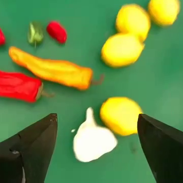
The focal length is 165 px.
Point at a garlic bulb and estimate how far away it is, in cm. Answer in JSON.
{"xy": [93, 141], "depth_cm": 21.3}
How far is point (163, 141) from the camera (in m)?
0.077
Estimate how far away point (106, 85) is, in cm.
28.1
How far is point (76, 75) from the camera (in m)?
0.238
